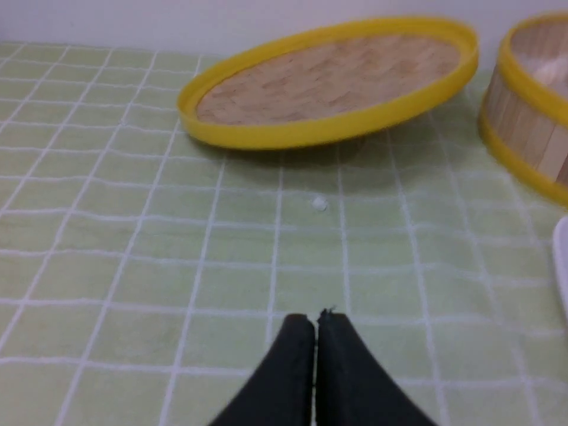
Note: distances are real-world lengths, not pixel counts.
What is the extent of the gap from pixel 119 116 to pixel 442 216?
0.296 m

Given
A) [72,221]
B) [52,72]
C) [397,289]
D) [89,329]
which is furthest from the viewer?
[52,72]

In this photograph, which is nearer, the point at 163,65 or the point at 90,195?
the point at 90,195

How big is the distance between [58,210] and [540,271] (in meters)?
0.335

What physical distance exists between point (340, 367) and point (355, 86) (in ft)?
1.430

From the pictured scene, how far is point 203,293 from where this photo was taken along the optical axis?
1.077ft

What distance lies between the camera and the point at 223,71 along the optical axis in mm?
540

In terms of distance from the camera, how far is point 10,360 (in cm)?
28.4

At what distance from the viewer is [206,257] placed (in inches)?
13.89

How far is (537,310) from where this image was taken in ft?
1.095

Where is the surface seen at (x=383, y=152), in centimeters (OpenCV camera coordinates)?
(8.7, -5.3, 46.2)

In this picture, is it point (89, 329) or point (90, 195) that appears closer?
point (89, 329)

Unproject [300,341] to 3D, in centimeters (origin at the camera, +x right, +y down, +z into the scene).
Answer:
(0.3, 2.4, 9.9)

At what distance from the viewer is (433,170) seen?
445mm

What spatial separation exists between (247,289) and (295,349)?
9.46 inches

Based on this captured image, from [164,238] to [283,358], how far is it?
0.933 feet

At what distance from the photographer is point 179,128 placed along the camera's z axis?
0.477 meters

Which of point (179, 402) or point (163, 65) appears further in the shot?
point (163, 65)

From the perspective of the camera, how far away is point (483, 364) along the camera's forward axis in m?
0.300

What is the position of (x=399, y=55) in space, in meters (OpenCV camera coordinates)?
(0.110, -0.150, 0.508)

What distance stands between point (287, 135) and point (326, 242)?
7.9 cm

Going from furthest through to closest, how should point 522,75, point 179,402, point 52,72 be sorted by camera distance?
1. point 52,72
2. point 522,75
3. point 179,402

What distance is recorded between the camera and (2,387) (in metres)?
0.271
